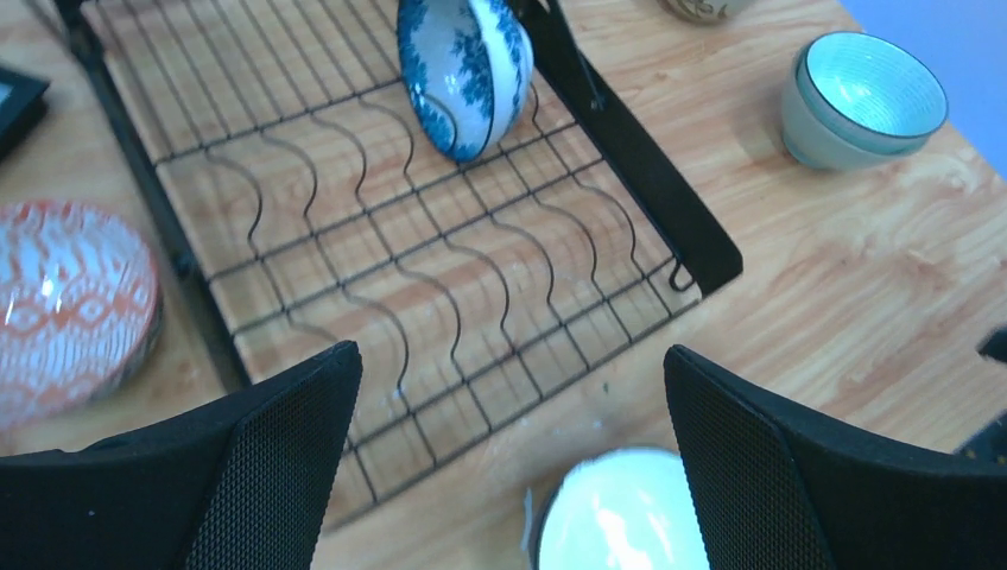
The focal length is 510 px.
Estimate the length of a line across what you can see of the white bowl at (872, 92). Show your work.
Actual size: about 11.0 cm
Edges: (807, 49), (932, 133)
Size in pixels = sqrt((932 - 807)^2 + (133 - 49)^2) = 151 px
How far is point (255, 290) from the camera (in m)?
0.318
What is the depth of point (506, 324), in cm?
34.0
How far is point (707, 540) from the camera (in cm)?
11.7
